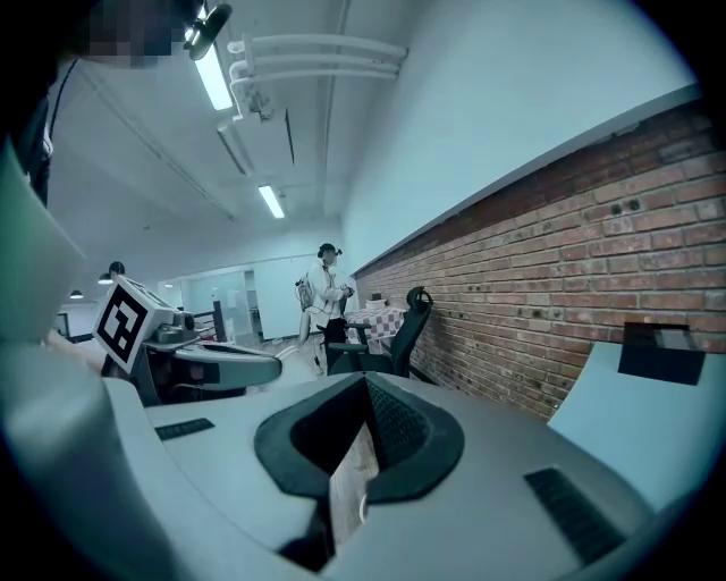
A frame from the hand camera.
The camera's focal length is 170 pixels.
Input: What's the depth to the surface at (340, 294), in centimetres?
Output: about 196.3 centimetres
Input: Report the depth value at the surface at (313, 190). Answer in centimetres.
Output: about 315.1 centimetres
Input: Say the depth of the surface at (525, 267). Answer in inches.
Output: about 23.6 inches
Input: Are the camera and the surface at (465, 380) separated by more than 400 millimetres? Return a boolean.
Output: true
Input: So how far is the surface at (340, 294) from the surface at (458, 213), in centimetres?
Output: about 144.5 centimetres
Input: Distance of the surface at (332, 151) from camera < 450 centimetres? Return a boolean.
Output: true
